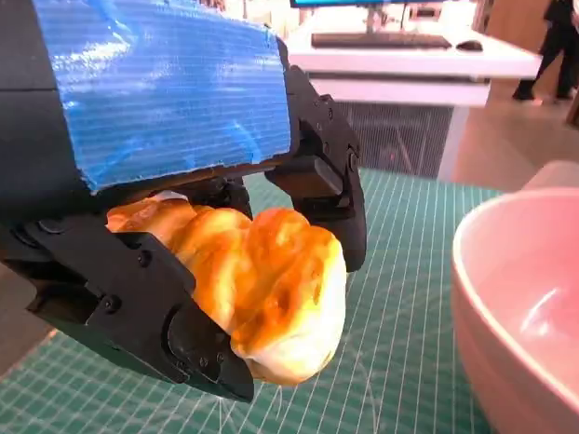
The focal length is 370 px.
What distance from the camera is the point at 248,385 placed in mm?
105

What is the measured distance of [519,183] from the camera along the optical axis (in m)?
2.063

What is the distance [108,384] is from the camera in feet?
0.690

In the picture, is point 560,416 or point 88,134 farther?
point 560,416

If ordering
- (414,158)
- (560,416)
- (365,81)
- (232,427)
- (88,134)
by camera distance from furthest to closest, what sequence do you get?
(414,158), (365,81), (232,427), (560,416), (88,134)

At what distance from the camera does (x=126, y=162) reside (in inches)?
2.41

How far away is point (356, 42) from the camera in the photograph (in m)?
1.119

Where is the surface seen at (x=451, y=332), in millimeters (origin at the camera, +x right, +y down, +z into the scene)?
(111, 79, 249)

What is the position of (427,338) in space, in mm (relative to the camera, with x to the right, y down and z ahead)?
(93, 82, 243)

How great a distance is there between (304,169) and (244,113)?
4.6 cm

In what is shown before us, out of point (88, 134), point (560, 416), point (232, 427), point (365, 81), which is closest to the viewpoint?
point (88, 134)

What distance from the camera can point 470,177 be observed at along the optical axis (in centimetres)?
212.5

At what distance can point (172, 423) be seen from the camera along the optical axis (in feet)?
0.629

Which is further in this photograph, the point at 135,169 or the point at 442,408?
the point at 442,408

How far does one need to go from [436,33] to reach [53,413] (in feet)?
4.836

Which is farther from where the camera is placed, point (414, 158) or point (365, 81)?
point (414, 158)

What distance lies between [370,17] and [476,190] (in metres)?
1.060

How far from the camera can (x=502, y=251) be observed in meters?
0.220

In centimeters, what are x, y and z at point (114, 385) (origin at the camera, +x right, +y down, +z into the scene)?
(-10.2, 9.8, 21.0)

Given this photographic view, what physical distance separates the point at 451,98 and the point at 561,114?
2972mm

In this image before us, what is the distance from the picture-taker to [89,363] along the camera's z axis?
222mm

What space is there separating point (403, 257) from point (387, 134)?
4.236 feet

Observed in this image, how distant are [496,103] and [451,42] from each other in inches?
111.23
